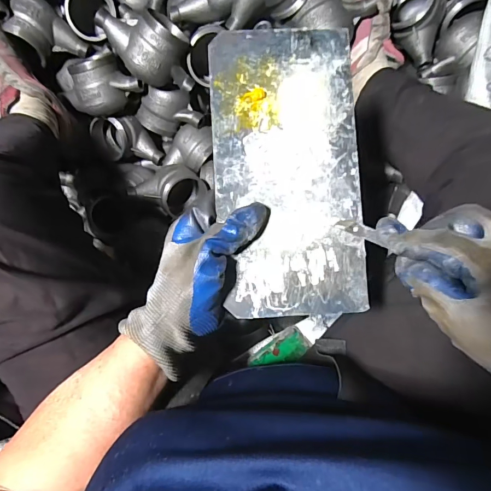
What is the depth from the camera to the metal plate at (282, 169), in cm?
30.5
